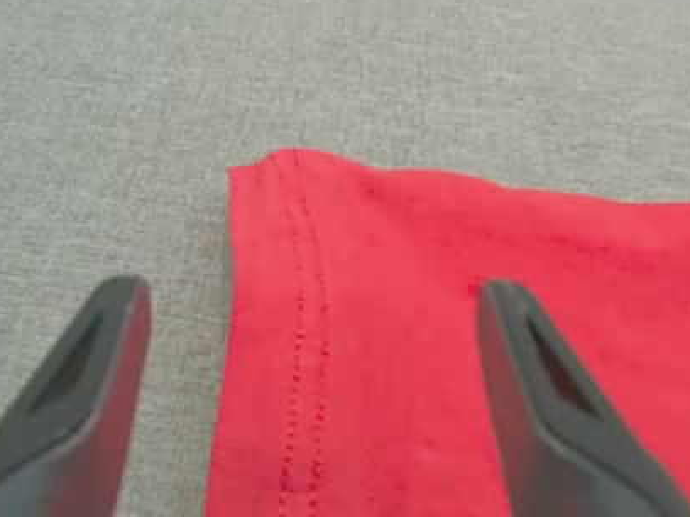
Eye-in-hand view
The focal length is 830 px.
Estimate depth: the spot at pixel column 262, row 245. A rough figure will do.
Roughly 18 cm.
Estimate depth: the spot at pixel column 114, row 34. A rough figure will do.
Roughly 25 cm.
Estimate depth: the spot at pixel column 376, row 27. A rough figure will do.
Roughly 27 cm.
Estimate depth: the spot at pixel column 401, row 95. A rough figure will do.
Roughly 24 cm.
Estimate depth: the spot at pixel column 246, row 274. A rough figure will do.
Roughly 17 cm.
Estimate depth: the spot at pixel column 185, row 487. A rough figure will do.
Roughly 15 cm.
